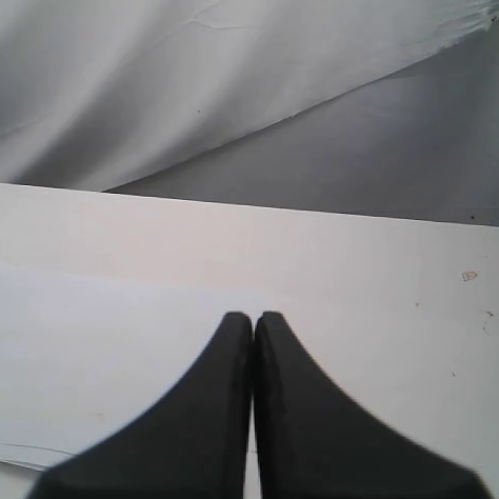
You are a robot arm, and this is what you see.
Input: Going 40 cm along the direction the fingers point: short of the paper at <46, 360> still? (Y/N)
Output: N
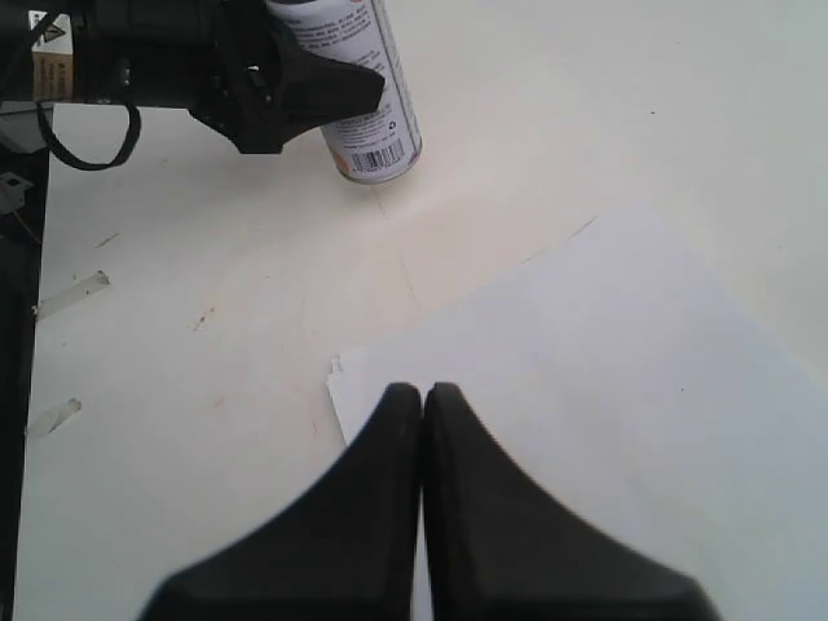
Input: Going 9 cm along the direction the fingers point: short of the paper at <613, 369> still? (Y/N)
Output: Y
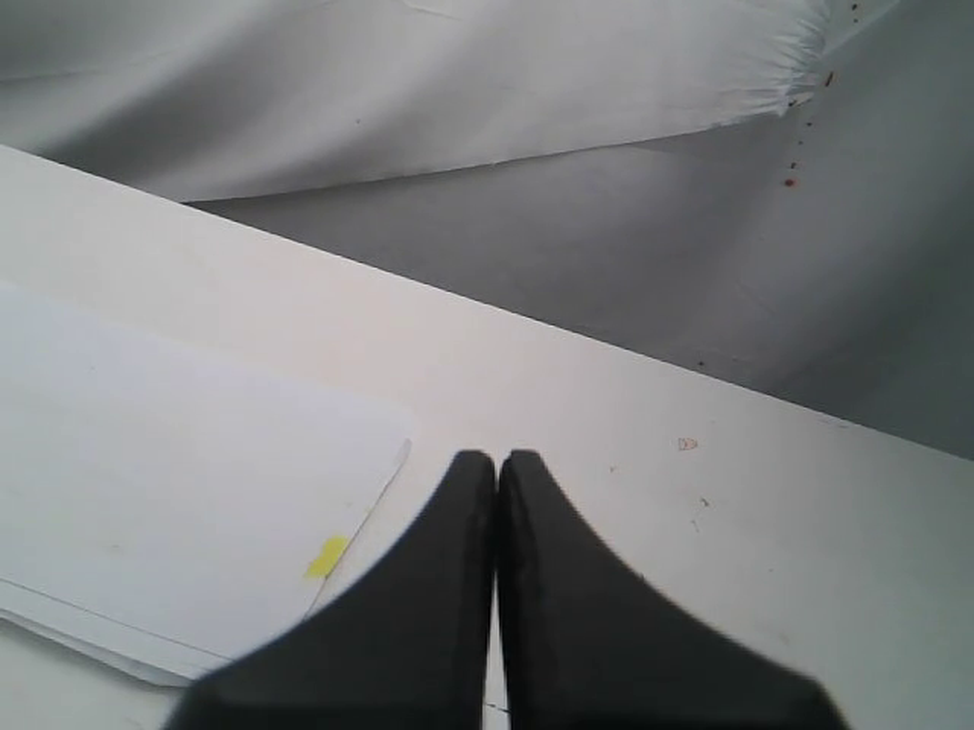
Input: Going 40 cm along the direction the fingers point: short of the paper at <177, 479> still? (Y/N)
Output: N
